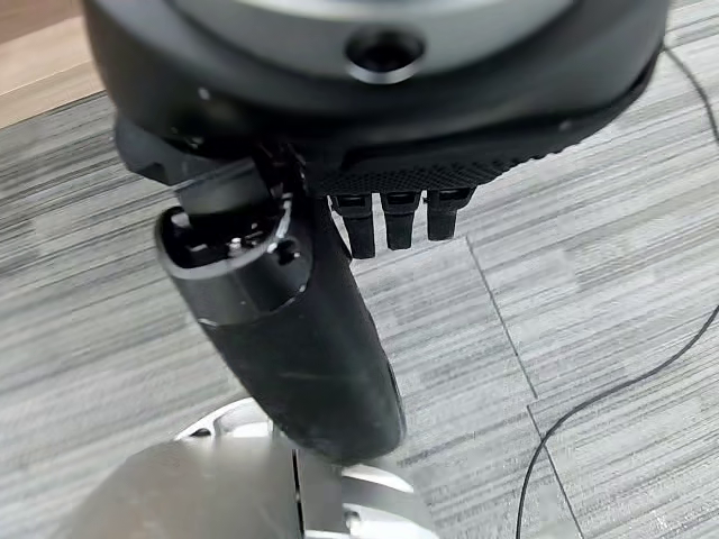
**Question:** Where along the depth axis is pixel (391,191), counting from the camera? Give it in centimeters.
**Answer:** Estimated at 7.5 cm.

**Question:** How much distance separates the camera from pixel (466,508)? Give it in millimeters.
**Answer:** 564 mm.

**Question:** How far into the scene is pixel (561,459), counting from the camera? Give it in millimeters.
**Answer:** 571 mm or so.

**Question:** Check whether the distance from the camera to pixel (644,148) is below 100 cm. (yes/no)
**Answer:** yes

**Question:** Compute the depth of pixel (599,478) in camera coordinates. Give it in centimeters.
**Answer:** Approximately 56.5 cm.

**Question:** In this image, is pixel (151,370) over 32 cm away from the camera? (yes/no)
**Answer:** yes

